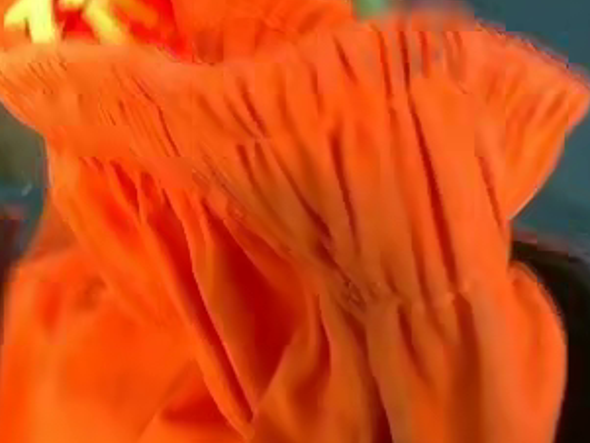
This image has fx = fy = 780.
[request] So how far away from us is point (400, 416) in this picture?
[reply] Its depth is about 6.9 cm.
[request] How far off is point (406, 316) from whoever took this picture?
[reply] Estimated at 6.9 cm.
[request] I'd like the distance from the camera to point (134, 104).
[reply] Roughly 7.8 cm from the viewpoint.
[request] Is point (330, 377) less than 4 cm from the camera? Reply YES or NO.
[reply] NO
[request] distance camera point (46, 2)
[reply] Point (46, 2) sits about 11.7 cm away.
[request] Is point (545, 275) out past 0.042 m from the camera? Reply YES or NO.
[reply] YES
